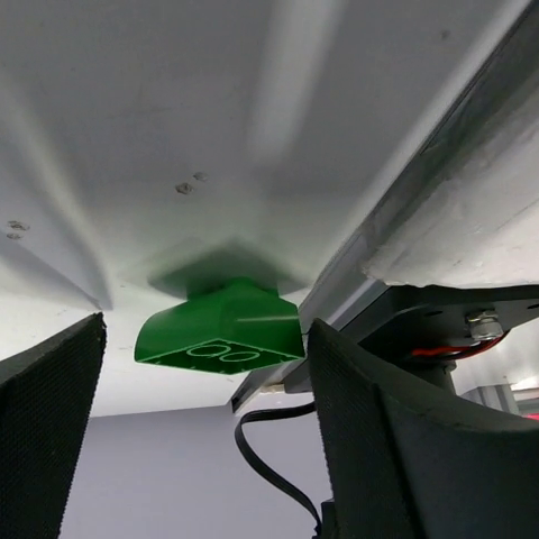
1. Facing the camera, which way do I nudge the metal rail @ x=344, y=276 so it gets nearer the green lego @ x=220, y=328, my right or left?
right
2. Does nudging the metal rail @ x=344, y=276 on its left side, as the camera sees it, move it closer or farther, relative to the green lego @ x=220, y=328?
farther
